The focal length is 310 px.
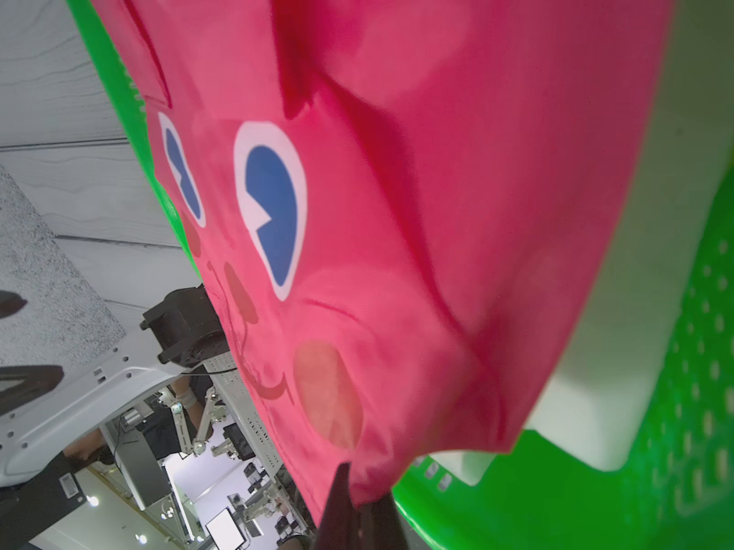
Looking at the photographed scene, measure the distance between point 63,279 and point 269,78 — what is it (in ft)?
2.352

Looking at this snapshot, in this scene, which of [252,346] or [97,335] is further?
[97,335]

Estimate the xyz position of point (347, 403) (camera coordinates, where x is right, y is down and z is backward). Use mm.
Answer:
(-6, 35, -89)

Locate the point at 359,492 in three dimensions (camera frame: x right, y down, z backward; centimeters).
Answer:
(-0.2, 5.0, -7.4)

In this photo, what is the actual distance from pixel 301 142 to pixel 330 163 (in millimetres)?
11

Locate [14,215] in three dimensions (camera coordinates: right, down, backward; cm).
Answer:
(-55.5, -8.8, -47.6)

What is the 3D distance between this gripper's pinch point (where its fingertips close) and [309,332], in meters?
0.041

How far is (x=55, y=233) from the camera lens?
53.7 cm

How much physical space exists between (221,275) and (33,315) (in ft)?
2.021

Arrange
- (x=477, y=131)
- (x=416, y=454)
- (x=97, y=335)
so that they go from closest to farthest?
(x=477, y=131) < (x=416, y=454) < (x=97, y=335)

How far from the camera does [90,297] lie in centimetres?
59.0

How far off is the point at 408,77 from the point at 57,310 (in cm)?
75.7

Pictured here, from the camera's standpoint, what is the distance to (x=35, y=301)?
0.511 metres

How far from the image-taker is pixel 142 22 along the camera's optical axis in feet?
0.340

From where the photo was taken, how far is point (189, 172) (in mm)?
142

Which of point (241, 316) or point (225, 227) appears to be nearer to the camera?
point (225, 227)

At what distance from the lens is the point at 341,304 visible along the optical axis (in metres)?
0.080

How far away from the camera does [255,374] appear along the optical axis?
0.513 ft

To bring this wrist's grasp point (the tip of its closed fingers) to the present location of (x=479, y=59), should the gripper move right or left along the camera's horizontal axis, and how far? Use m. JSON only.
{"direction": "right", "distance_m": 0.017}

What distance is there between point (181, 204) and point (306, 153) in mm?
152

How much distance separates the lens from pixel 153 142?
181 mm

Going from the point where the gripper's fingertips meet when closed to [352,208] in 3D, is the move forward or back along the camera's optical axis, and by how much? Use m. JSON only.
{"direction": "back", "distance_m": 0.028}

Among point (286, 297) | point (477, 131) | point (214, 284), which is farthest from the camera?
point (214, 284)

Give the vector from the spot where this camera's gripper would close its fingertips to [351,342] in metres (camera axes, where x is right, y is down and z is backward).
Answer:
(-0.003, -0.038, 0.012)

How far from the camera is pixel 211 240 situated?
0.503 ft

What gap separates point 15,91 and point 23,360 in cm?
39.7
